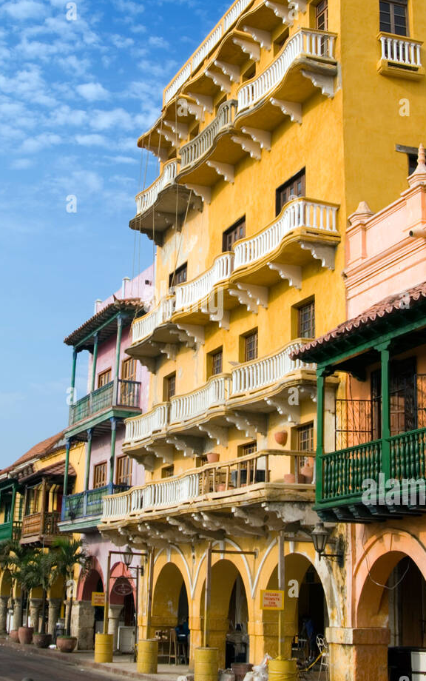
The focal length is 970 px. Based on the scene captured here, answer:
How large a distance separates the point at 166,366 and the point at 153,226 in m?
5.25

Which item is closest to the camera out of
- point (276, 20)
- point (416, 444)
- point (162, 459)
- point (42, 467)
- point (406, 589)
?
point (416, 444)

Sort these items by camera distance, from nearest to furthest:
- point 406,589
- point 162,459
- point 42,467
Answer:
point 406,589 < point 162,459 < point 42,467

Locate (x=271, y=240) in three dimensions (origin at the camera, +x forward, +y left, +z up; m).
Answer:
(23.60, -1.43, 2.43)

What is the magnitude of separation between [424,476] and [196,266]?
53.6 ft

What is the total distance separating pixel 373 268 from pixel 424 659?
26.3 ft

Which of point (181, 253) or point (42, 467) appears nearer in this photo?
point (181, 253)

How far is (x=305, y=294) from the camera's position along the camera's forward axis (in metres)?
23.4

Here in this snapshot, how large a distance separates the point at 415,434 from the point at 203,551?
1226cm

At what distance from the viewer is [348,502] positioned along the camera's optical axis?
1788 centimetres

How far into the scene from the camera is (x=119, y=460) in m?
36.8

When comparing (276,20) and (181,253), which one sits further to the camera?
(181,253)

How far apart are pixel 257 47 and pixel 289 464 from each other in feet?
40.8

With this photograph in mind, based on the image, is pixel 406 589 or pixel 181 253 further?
pixel 181 253

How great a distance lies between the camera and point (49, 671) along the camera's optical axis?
2664cm

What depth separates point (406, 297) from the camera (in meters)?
16.6

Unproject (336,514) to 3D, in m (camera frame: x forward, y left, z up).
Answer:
(18.76, -2.39, -3.36)

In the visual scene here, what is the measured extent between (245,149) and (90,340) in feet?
55.4

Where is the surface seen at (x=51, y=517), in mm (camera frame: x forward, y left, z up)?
(40787, 6847, -7474)

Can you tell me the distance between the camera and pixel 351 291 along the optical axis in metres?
21.4

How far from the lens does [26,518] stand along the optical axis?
4331 centimetres

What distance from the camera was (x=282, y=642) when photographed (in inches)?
805

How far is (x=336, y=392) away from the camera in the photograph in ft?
69.2
